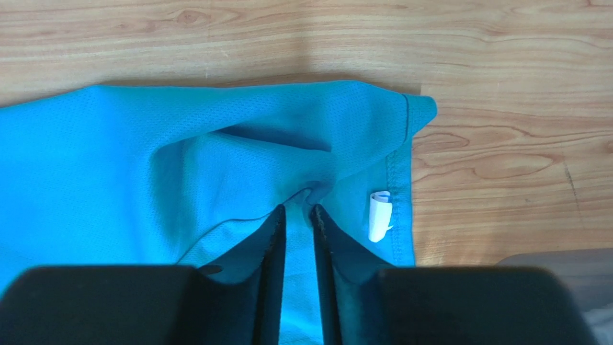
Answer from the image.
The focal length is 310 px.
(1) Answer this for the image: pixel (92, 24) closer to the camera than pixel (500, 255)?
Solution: Yep
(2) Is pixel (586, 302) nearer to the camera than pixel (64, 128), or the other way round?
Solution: Pixel (64, 128)
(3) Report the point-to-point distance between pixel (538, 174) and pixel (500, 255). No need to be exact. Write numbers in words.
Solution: Six centimetres
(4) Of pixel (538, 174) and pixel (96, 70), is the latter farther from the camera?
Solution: Nope
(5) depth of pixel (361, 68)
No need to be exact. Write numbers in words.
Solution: Fourteen centimetres
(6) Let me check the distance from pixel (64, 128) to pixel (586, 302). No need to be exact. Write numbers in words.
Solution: Thirty-four centimetres
